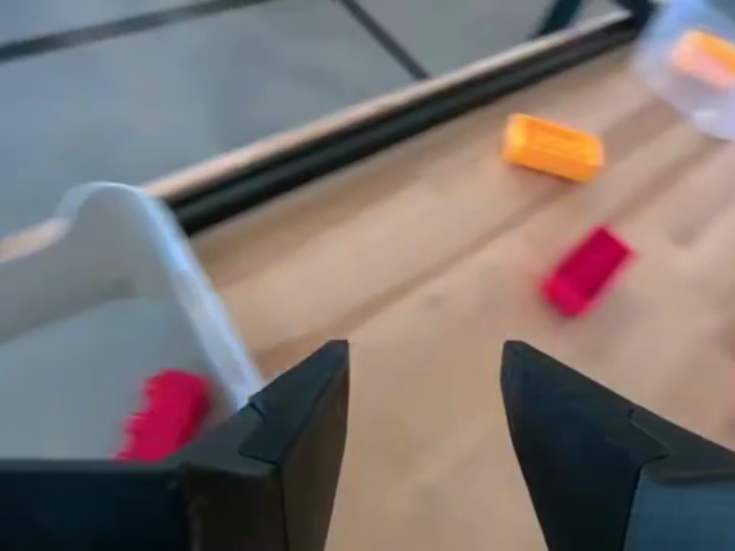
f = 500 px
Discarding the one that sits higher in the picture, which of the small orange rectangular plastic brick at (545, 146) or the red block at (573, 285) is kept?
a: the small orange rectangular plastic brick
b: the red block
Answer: b
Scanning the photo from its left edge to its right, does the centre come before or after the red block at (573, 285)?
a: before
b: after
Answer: a
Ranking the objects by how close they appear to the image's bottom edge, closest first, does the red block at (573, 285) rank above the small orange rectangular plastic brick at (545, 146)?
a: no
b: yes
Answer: b
